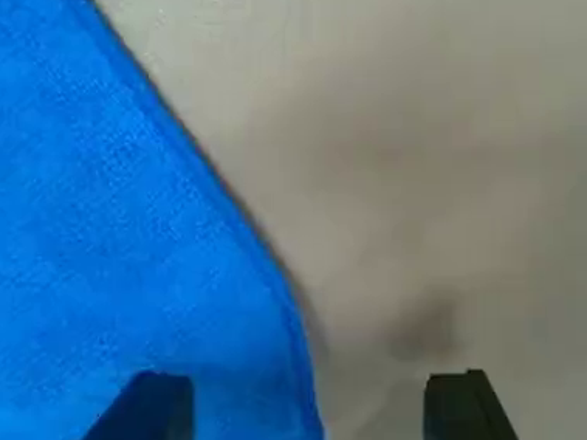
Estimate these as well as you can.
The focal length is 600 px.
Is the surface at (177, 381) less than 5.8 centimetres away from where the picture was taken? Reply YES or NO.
NO
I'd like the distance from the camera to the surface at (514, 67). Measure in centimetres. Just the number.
14
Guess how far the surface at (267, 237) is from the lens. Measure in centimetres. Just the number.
16
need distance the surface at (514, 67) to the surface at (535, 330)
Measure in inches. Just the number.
3
